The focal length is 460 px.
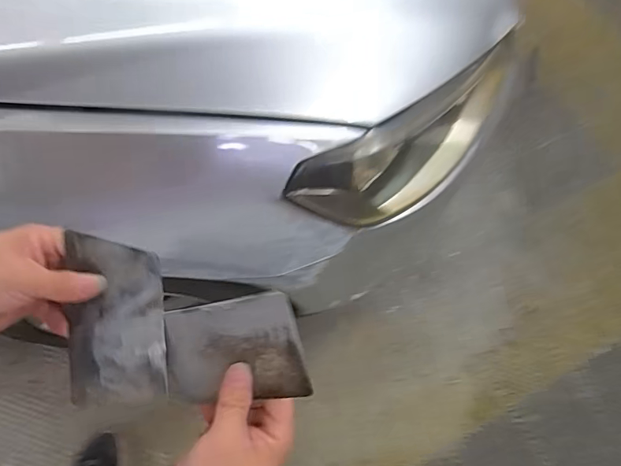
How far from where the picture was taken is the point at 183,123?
52.0 cm

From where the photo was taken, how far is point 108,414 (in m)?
1.186

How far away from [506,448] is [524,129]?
94.6 centimetres

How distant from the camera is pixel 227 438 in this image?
11.76 inches

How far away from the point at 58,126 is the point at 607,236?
1.415 metres

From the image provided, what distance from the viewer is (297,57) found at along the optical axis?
21.78 inches

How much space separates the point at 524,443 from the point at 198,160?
1081 millimetres

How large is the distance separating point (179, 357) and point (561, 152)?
4.813 feet

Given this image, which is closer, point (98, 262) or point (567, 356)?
point (98, 262)

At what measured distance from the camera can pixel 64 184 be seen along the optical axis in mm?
528

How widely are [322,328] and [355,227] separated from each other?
25.37 inches

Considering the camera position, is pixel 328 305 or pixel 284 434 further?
pixel 328 305

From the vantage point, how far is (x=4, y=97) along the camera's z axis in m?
0.478

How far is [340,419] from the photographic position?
1164 mm

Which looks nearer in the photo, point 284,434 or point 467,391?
point 284,434

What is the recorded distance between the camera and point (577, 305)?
1276 mm

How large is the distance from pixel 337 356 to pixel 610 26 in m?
1.770

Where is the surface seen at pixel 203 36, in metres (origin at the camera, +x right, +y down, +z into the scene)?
(-0.116, -0.214, 0.501)

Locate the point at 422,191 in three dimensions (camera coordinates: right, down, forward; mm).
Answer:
(184, -68, 755)

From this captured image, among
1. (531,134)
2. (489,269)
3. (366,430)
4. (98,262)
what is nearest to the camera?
(98,262)

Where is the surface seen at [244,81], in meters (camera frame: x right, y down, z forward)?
(-0.080, -0.184, 0.559)

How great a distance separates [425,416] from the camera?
3.831 ft

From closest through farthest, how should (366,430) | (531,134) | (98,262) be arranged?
(98,262) < (366,430) < (531,134)
